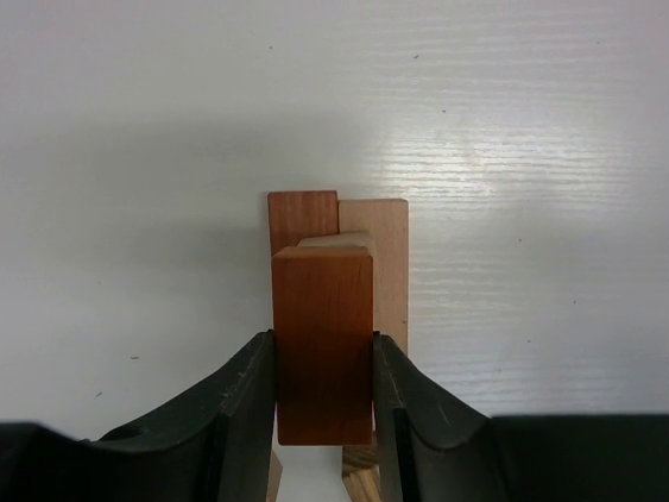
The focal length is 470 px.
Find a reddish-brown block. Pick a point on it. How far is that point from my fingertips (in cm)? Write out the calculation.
Where the fingertips would meet: at (324, 344), depth ~ 14.9 cm
Reddish-brown block: at (321, 284), depth ~ 13.6 cm
Ahead = object depth - fingertip depth = 13.6 - 14.9 = -1.3 cm
Right of the fingertips ~ 0.0 cm
Down from the fingertips ~ -1.9 cm
Total distance = sqrt(ahead**2 + right**2 + down**2) = sqrt((-1.3)**2 + 0.0**2 + (-1.9)**2) = 2.3 cm
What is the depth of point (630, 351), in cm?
22.6
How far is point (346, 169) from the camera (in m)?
0.208
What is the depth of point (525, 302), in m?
0.221
